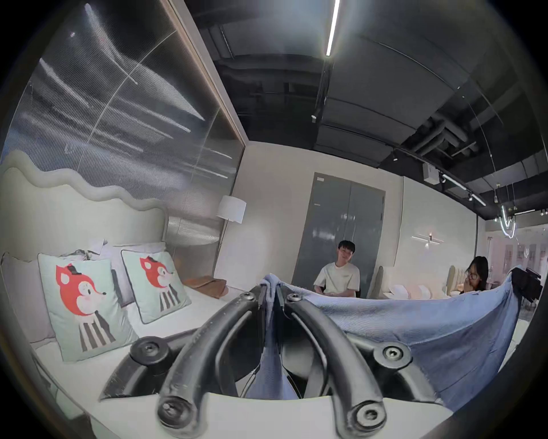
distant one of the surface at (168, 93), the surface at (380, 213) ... the surface at (380, 213)
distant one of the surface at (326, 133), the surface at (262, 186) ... the surface at (262, 186)
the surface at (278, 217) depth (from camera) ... 2.75 m
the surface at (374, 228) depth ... 2.59 m
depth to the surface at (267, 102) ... 2.89 m
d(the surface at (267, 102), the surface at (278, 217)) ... 2.48 m
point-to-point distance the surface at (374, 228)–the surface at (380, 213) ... 0.31 m
